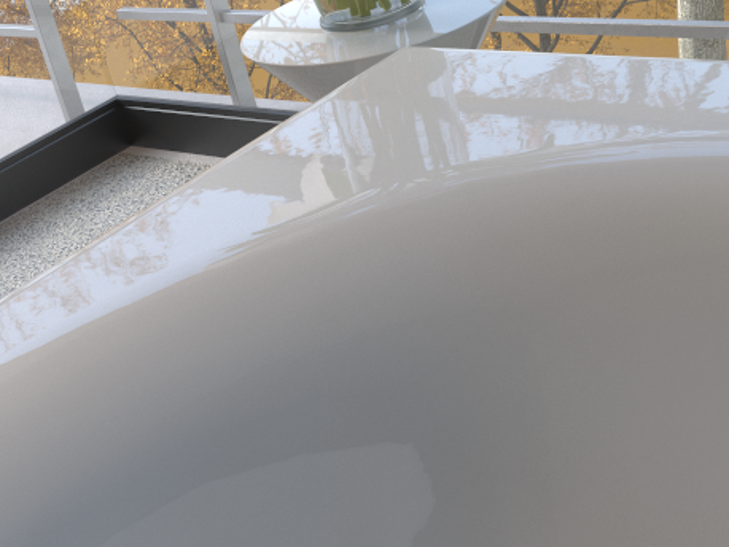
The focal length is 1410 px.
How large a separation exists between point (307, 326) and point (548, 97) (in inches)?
11.9

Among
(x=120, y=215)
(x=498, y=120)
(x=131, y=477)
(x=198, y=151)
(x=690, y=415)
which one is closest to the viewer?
(x=131, y=477)

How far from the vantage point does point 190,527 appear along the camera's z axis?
92 cm

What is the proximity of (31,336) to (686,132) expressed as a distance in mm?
484

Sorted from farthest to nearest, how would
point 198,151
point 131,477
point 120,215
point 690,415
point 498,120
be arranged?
point 198,151 → point 120,215 → point 498,120 → point 690,415 → point 131,477

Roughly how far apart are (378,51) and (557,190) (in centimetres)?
46

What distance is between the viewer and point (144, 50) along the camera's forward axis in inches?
2082

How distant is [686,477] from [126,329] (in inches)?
15.5

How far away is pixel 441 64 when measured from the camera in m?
1.26

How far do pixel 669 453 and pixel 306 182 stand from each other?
0.34 m

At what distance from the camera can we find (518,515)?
100 cm

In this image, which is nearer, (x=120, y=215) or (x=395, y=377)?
(x=395, y=377)

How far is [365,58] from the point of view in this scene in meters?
1.41

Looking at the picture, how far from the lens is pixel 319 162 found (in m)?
1.12

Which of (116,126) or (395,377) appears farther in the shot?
(116,126)

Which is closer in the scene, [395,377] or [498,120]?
[395,377]

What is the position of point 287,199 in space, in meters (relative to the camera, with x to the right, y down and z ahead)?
(-0.06, -0.06, 1.07)

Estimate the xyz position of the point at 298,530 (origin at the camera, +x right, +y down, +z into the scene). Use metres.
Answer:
(-0.05, 0.17, 0.96)

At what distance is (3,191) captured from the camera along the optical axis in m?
2.57

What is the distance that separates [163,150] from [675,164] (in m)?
1.84

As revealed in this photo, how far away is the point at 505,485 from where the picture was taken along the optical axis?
1.00 meters

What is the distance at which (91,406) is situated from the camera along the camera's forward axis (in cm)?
91

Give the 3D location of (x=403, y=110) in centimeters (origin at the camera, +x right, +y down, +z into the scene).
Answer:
(3, -14, 118)
